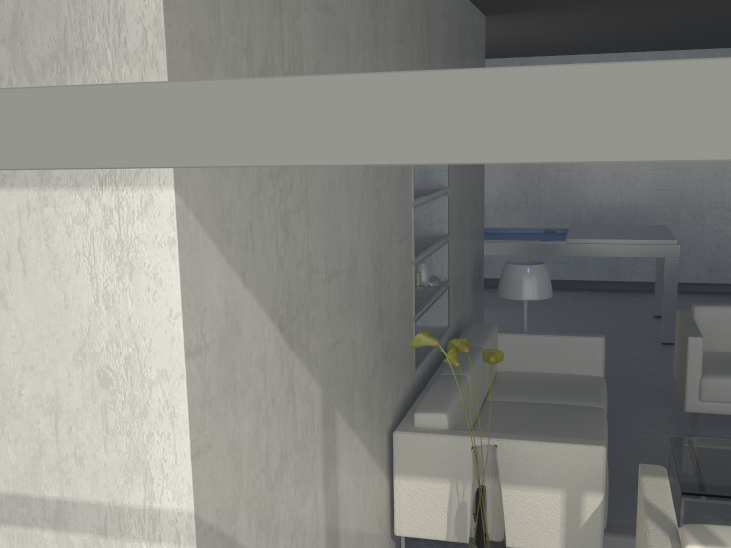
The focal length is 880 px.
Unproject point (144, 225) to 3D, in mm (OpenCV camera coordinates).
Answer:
(-428, -94, 1698)

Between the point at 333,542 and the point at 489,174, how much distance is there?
24.1ft

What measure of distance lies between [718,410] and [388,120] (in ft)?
16.1

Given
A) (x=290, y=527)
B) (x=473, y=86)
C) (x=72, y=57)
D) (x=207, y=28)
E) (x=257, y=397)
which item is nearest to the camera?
(x=473, y=86)

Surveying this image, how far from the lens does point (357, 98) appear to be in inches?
18.9

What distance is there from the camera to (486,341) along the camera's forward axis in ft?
15.1

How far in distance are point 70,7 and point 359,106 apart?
4.50ft

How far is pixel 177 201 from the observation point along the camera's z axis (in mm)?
1684

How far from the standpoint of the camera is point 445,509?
11.2 feet

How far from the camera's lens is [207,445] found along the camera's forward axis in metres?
1.83

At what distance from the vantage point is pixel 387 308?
134 inches

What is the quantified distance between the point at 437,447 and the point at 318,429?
92cm

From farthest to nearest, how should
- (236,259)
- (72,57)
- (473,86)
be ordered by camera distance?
(236,259)
(72,57)
(473,86)

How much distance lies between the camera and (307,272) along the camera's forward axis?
245cm

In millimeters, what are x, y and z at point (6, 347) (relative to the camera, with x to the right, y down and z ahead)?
(-754, 153, 1825)

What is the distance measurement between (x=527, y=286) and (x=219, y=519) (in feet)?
12.3

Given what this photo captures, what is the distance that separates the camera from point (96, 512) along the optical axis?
1.83 metres

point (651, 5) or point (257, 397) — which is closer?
point (257, 397)

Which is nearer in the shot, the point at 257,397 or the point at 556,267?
the point at 257,397

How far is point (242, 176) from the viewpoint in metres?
1.99

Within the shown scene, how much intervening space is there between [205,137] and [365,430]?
2.67 m

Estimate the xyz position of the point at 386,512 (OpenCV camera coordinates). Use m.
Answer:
(0.08, 0.95, 3.46)
